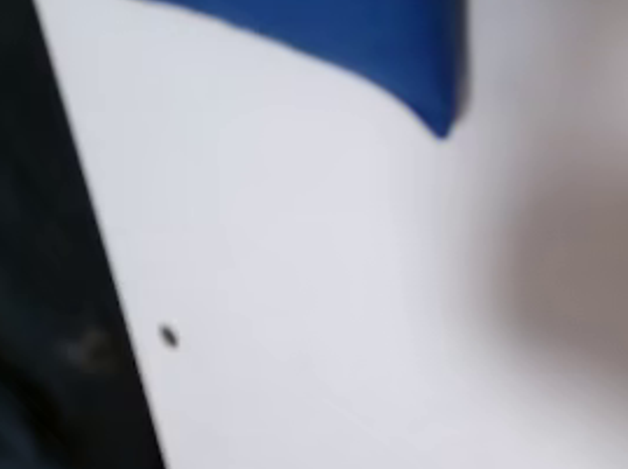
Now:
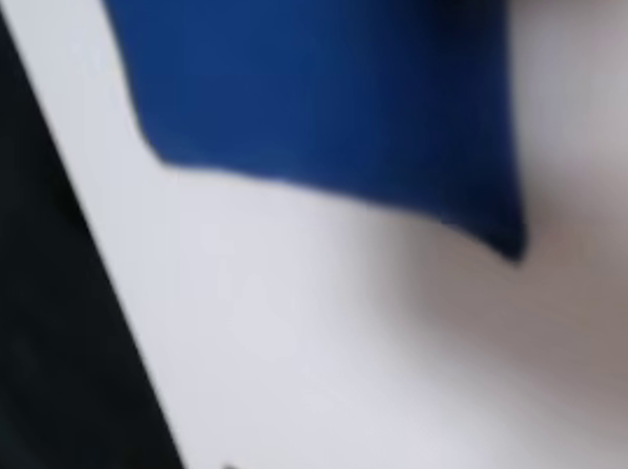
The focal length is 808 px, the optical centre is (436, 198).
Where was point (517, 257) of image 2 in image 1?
[444, 134]
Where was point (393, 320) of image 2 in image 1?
[326, 186]
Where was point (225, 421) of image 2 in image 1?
[162, 270]
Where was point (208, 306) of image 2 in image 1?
[153, 148]
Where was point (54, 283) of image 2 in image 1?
[39, 121]
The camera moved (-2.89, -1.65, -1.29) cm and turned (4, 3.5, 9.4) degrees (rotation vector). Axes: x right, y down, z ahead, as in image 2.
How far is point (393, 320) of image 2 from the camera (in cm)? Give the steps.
Same point in image 1: (326, 186)
Lens distortion: small
Corrected for the turn = (326, 186) rotated by (-4, -3.5, -9.4) degrees = (279, 265)
Parallax in x = 279 - 393 = -114 px
Pixels from centre = 279 - 436 = -157 px
Depth = (focal length * move right - pixels from centre * move ahead) / parallax = (808 * (-2.89) - (-157) * (-1.29)) / (-114) = (-2335.12 - 202.53) / (-114) = -2537.65 / (-114) = 22.3 cm
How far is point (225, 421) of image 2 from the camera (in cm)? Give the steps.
Same point in image 1: (162, 270)
Lens distortion: small
Corrected for the turn = (162, 270) rotated by (-4, -3.5, -9.4) degrees = (123, 379)
Parallax in x = 123 - 225 = -102 px
Pixels from centre = 123 - 436 = -313 px
Depth = (focal length * move right - pixels from centre * move ahead) / parallax = (808 * (-2.89) - (-313) * (-1.29)) / (-102) = (-2335.12 - 403.77) / (-102) = -2738.89 / (-102) = 26.9 cm
